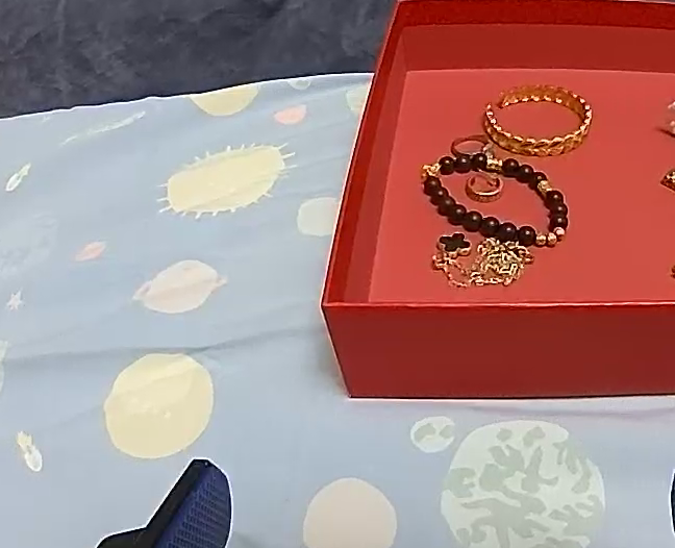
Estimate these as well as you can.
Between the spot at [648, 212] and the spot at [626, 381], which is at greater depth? The spot at [648, 212]
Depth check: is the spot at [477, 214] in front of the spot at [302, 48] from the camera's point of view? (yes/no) Yes
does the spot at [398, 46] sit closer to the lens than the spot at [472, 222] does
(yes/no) No
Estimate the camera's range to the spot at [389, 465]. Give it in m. 0.205 meters
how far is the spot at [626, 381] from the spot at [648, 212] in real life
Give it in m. 0.107 meters
